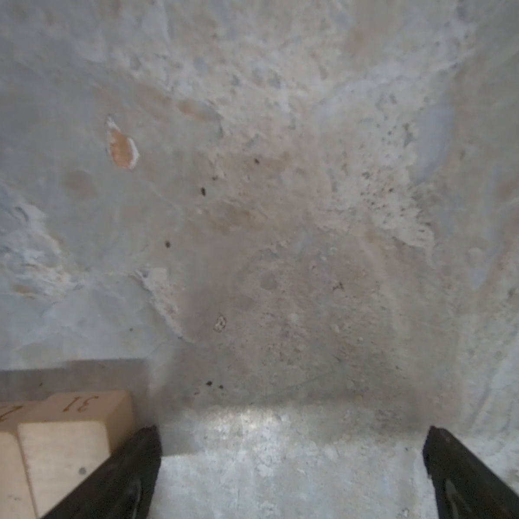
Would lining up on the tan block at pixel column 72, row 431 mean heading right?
no
